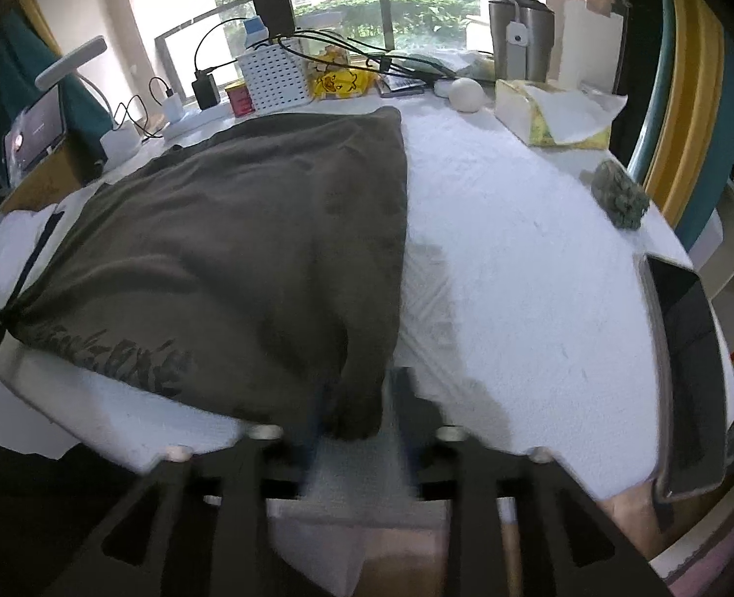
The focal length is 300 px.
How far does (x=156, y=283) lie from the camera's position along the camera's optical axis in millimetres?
199

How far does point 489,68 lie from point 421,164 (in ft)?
0.889

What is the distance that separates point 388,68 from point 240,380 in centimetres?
40.0

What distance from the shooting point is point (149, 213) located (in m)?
0.271

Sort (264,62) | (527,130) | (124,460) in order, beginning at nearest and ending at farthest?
(124,460) < (527,130) < (264,62)

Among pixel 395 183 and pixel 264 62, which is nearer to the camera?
pixel 395 183

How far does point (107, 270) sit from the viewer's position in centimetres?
21.1

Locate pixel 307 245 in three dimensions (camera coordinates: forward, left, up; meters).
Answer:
(0.190, 0.039, 0.034)

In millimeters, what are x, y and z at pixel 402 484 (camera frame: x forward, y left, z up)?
(114, -16, -82)

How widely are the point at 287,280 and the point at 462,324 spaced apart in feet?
0.343

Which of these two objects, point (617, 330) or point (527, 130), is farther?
point (527, 130)

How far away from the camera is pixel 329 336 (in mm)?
151

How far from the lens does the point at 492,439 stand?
11.8 centimetres

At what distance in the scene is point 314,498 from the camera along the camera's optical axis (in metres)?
0.115

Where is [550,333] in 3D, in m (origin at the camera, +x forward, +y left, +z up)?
(0.141, -0.099, -0.019)

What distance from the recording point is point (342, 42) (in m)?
0.304

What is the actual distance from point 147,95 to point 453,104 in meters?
2.175

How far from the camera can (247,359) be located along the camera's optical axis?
156mm

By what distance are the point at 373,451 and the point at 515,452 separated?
6.6cm

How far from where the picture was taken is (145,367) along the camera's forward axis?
15.8 centimetres

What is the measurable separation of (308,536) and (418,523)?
0.166 ft

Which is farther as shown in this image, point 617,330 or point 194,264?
point 194,264

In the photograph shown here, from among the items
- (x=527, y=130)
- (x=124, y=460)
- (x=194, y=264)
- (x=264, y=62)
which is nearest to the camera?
(x=124, y=460)
